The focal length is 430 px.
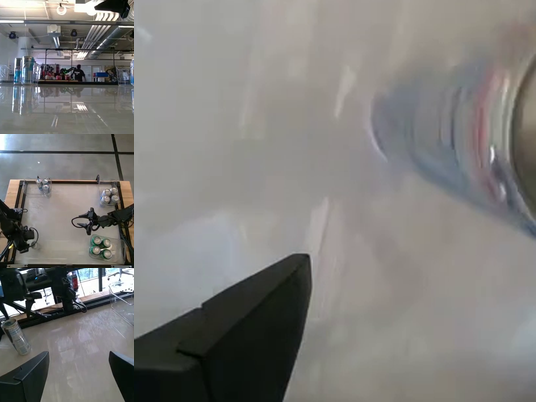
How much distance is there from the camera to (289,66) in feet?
0.632

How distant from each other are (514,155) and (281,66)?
0.144m

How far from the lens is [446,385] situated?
0.790 ft

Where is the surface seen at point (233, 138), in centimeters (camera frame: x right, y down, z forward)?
(-4.4, -2.8, 19.7)

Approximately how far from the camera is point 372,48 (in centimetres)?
19.4

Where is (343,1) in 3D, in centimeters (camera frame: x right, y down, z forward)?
(0.4, -8.8, 18.9)

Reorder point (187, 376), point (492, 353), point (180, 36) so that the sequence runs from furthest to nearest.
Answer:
1. point (492, 353)
2. point (180, 36)
3. point (187, 376)

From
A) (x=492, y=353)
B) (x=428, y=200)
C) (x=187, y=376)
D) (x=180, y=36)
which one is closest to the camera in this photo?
(x=187, y=376)

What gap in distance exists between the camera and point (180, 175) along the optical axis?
7.82 inches

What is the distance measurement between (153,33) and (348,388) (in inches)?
7.69

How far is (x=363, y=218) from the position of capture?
21.2 centimetres

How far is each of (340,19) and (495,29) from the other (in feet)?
0.248

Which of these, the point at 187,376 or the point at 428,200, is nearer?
the point at 187,376

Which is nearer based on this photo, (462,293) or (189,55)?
(189,55)

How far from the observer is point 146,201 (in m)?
0.200

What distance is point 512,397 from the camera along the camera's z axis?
0.815ft

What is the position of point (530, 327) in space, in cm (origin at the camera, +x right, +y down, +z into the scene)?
(11.6, 7.5, 23.9)

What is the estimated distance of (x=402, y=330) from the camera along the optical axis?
0.229m

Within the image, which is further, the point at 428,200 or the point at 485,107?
the point at 428,200

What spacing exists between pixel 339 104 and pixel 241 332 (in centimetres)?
14.4

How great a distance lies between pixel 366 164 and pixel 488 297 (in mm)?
104

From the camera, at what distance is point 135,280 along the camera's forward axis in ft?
0.680

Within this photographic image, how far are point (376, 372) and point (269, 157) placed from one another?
5.11 inches
